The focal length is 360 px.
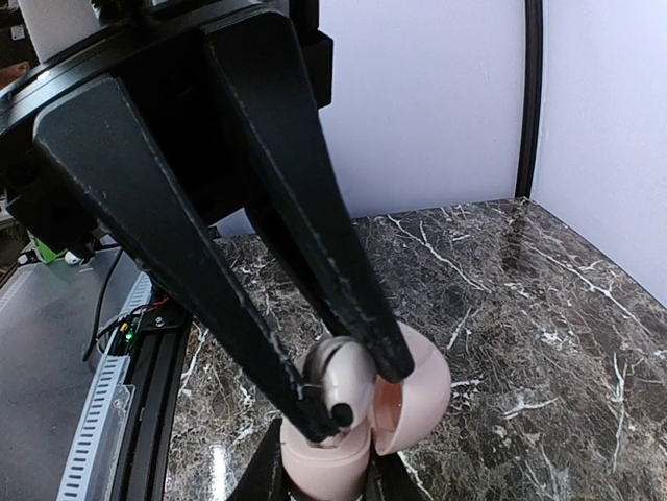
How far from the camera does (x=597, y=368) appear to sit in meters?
0.32

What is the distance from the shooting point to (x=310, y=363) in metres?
0.06

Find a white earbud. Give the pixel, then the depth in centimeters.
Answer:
(334, 381), 5.6 centimeters

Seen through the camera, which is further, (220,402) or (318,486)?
(220,402)

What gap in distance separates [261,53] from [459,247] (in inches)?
22.54

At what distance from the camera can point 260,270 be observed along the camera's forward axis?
22.64 inches

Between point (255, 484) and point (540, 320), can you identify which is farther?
point (540, 320)

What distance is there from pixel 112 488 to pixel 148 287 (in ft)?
1.16

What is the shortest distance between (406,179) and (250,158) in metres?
0.71

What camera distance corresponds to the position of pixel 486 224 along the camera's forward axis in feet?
2.09

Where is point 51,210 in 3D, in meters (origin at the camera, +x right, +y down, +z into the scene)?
(-0.071, -0.011, 0.075)

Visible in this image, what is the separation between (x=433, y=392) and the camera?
69 mm

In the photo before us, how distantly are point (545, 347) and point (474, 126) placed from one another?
508 millimetres

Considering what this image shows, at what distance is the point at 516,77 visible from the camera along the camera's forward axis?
64.8 cm

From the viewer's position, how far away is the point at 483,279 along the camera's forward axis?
0.50 meters

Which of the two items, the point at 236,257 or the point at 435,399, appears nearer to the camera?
the point at 435,399

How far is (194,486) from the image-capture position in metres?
0.08

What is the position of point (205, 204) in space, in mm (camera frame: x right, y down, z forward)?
(-35, -14, 101)
